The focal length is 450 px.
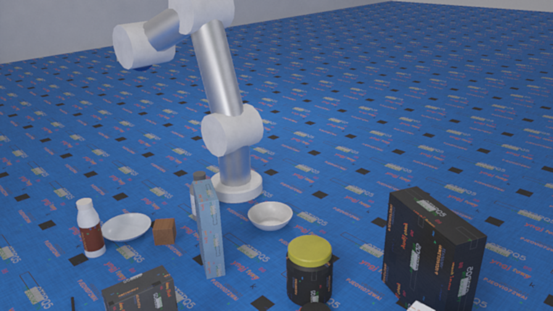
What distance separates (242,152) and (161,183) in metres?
0.286

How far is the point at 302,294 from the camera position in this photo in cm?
80.3

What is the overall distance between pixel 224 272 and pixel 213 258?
4.4 cm

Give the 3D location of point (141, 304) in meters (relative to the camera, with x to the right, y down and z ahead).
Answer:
(-0.192, 0.212, 0.638)

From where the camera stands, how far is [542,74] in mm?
2227

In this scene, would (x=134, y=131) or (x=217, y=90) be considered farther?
(x=134, y=131)

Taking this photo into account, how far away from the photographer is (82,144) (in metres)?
1.539

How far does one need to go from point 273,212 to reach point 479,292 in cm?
48.1

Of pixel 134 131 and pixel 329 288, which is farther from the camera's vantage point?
pixel 134 131

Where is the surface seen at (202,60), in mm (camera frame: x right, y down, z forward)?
(-178, -228, 1079)

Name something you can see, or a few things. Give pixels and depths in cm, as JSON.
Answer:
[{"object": "bowl", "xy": [270, 215], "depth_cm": 109.4}, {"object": "bottle", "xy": [90, 228], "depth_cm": 94.0}, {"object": "box", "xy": [430, 253], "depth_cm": 71.8}]

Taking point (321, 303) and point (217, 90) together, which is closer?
point (321, 303)

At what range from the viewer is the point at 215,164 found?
4.512ft

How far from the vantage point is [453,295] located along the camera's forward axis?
703mm

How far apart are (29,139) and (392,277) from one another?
4.469 feet

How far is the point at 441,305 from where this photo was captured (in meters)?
0.714

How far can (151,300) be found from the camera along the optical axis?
0.646m

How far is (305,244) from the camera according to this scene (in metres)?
0.816
